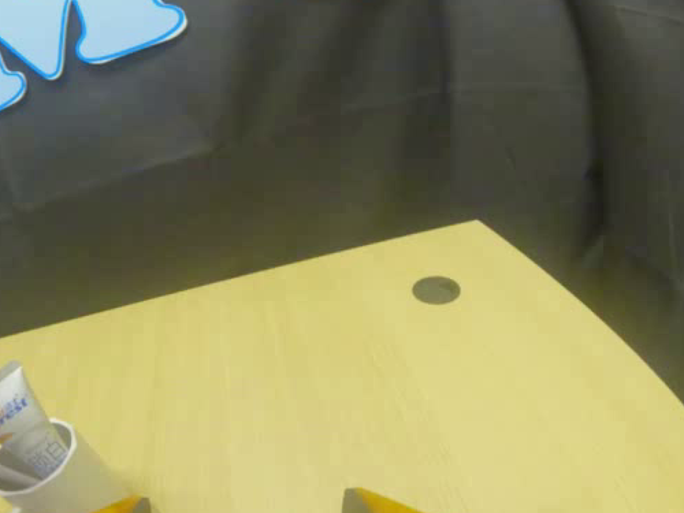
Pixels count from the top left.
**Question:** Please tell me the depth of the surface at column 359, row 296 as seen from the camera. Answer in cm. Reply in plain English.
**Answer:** 50.7 cm, roughly.

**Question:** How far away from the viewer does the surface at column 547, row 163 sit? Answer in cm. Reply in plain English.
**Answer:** Estimated at 61.8 cm.

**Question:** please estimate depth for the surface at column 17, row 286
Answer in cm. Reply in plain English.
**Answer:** I'd say 55.5 cm.

